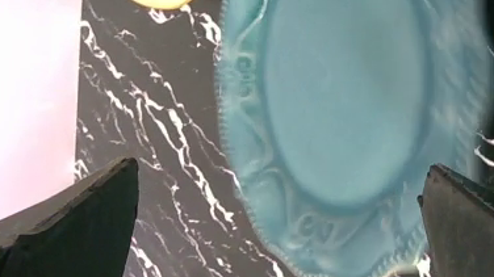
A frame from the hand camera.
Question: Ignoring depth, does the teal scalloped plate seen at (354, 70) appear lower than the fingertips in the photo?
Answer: no

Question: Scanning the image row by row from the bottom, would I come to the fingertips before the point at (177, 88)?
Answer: yes

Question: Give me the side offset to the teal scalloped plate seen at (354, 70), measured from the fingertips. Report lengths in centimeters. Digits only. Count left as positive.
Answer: -3.8

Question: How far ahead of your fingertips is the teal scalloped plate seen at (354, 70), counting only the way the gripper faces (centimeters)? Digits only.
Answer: 10.1

